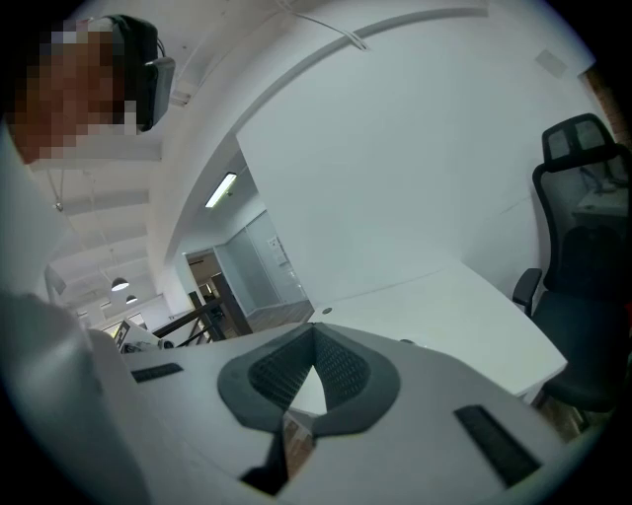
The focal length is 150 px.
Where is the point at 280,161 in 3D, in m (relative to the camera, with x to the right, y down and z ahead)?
(-0.199, -0.532, 0.804)

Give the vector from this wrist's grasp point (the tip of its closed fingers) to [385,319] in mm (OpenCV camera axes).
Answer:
(274, 207, 394)

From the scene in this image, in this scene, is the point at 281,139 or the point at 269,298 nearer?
the point at 281,139

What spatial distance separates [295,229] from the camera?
870 millimetres

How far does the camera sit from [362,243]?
0.722 metres

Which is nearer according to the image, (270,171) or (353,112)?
(353,112)

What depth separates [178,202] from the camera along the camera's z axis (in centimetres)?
146.6

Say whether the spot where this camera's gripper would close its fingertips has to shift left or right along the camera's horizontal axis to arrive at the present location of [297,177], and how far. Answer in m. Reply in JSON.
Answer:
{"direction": "left", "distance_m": 0.086}

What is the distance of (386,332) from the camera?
0.430 meters

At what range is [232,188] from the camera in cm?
338.9

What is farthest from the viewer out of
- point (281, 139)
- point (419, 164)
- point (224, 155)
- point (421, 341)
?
point (224, 155)

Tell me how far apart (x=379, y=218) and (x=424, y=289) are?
0.372m

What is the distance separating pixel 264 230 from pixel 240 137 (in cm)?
292.8

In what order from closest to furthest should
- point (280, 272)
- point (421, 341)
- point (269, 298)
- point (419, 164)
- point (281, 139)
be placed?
point (421, 341) → point (419, 164) → point (281, 139) → point (280, 272) → point (269, 298)

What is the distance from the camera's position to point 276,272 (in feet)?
12.804

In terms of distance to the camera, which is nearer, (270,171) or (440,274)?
(440,274)

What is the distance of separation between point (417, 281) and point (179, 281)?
4680 mm

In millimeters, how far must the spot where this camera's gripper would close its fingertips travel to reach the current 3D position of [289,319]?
3335

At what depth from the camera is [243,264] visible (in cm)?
437.7

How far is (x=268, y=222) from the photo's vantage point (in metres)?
3.607

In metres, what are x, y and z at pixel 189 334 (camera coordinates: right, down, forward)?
(-2.335, 1.586, 2.072)

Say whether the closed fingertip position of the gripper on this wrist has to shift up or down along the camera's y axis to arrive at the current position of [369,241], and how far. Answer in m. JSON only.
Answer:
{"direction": "up", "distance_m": 0.097}

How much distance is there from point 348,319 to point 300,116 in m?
1.096

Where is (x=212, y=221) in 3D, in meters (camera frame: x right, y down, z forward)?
(-3.199, -0.905, 4.141)

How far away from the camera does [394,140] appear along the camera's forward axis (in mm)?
538

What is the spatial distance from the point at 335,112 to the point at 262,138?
0.501 m

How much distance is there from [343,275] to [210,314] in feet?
5.131
